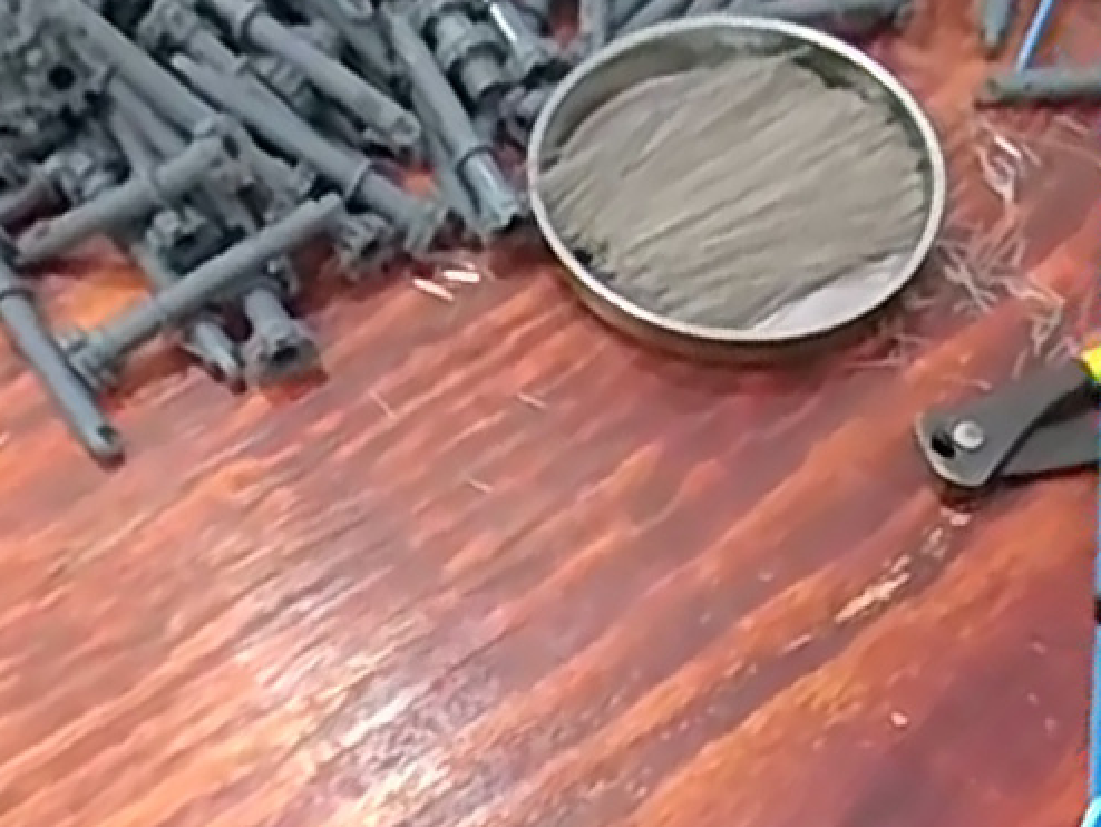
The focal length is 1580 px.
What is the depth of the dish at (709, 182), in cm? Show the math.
Edge pixels: (527, 182), (947, 182)
Physical size ≈ 14.0 cm
Size in pixels = 947 - 527 = 420 px
Depth = focal length · physical size / size in pixels = 1580 · 14.0 / 420 = 52.7 cm
